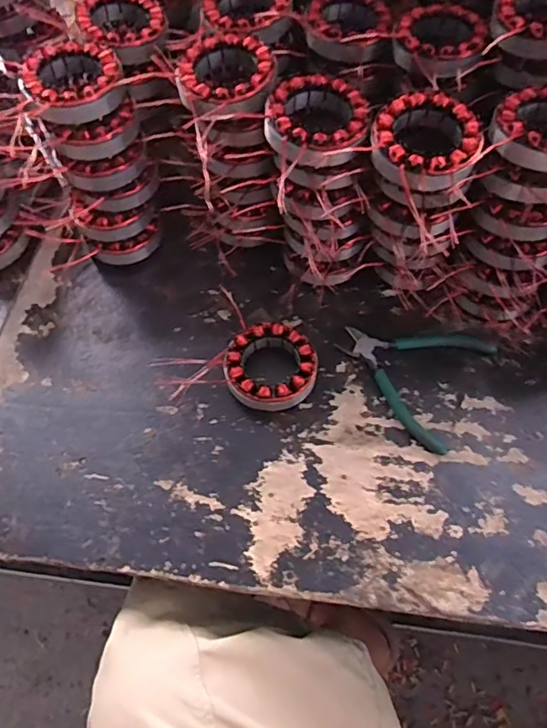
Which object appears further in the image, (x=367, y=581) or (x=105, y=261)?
(x=105, y=261)

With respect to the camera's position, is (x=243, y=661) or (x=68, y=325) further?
(x=68, y=325)

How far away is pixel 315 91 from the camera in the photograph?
453mm

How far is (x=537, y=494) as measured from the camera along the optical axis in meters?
0.454

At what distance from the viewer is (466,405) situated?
0.502m

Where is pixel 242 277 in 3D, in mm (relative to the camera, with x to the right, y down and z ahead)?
(-34, -95, 578)

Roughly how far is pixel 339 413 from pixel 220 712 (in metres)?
0.262

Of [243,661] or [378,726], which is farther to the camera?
[378,726]

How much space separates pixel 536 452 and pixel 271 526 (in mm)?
248

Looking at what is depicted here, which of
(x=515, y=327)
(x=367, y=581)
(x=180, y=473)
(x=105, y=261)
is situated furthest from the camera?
(x=105, y=261)

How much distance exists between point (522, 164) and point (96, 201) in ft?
1.311

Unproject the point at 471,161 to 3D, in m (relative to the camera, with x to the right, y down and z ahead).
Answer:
(0.157, -0.161, 0.418)

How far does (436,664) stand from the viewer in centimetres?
86.4

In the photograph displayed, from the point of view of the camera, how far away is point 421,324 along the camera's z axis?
1.796 ft

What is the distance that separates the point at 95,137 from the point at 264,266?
21.3 centimetres

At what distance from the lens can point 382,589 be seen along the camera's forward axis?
0.419 metres

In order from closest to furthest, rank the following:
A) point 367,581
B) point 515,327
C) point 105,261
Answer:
point 367,581 → point 515,327 → point 105,261

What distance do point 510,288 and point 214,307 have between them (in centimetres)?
29.4

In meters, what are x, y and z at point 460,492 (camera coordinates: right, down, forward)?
(0.164, 0.113, 0.460)

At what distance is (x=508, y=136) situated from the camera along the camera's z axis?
0.419 m

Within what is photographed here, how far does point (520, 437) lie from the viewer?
0.484m

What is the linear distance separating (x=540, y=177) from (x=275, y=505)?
349mm

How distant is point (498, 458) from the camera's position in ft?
1.556
